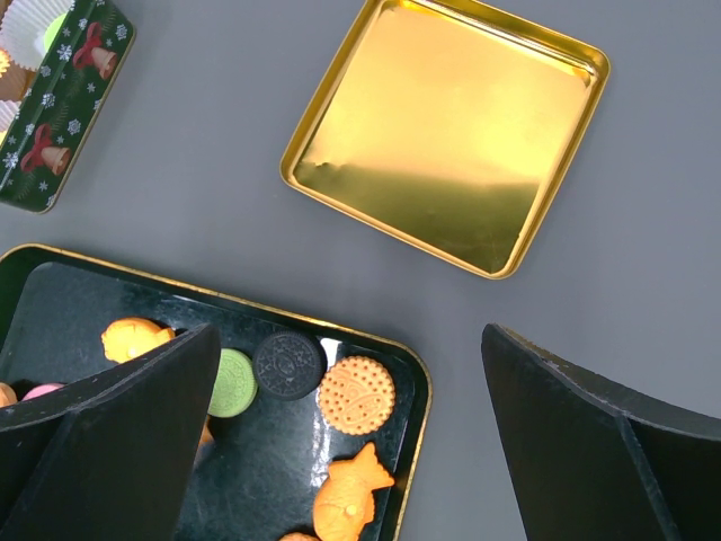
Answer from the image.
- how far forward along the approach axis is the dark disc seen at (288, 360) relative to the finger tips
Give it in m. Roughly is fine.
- That'd be 0.06 m.
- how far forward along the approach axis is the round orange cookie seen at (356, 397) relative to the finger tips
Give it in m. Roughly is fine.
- That'd be 0.04 m.
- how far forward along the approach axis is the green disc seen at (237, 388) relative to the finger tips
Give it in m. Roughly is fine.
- That'd be 0.05 m.
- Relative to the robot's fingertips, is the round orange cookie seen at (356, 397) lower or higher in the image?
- The round orange cookie seen at (356, 397) is lower in the image.
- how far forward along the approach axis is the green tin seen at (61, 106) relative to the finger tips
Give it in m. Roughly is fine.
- That'd be 0.21 m.
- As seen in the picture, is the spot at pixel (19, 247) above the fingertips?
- Yes.
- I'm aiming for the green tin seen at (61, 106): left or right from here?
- left
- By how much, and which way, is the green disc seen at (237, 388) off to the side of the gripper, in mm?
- Just about 76 mm left.
